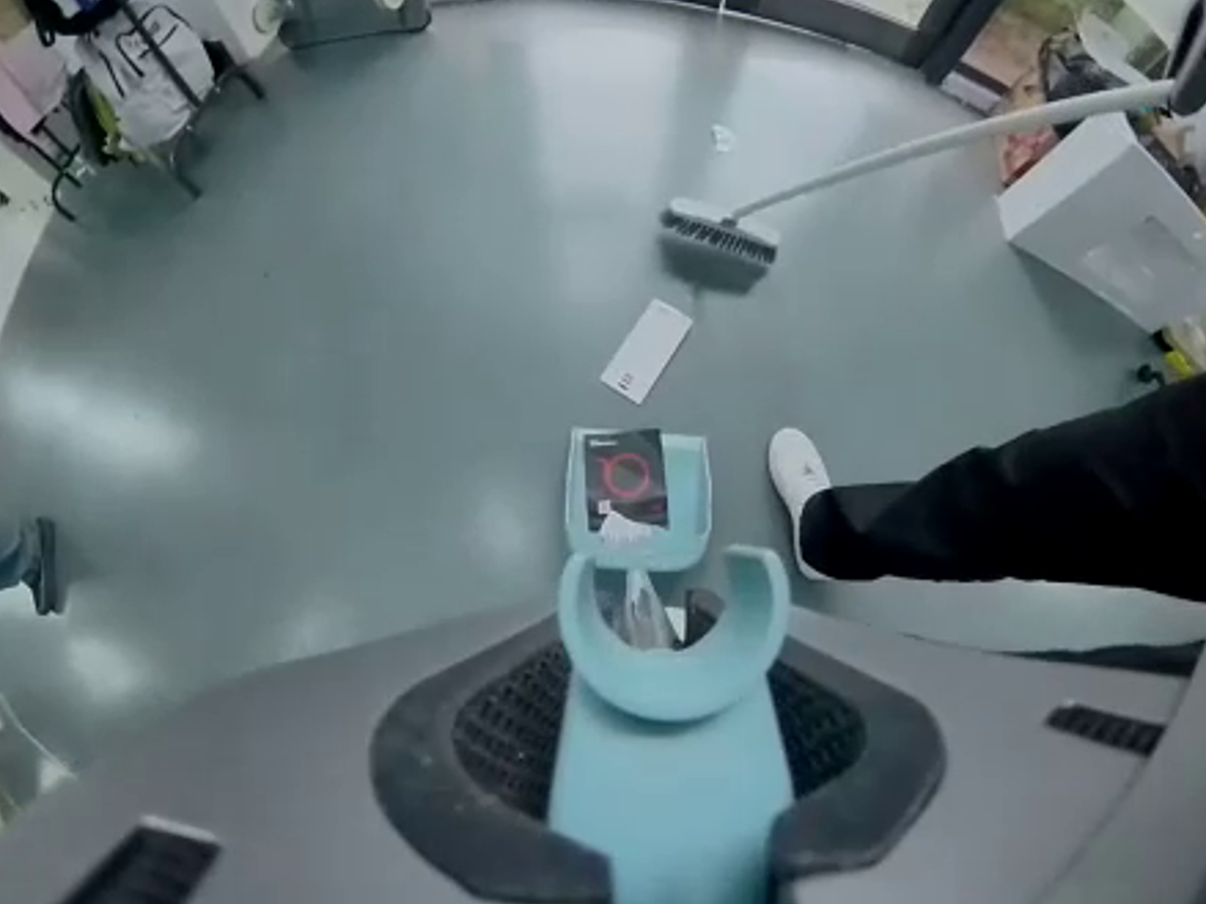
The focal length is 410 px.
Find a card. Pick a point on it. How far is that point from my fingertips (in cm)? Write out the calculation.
Where the fingertips would meet: at (678, 586), depth ≈ 11.0 cm
Card: at (652, 353), depth ≈ 82.2 cm
Forward = object depth - fingertip depth = 82.2 - 11.0 = 71.2 cm
Right of the fingertips ≈ -0.4 cm
Down from the fingertips ≈ -13.9 cm
Straight-line distance = √(forward² + right² + down²) = √(71.2² + (-0.4)² + (-13.9)²) = 72.5 cm
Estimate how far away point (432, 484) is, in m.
0.71
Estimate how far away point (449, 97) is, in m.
0.94
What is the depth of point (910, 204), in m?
1.03
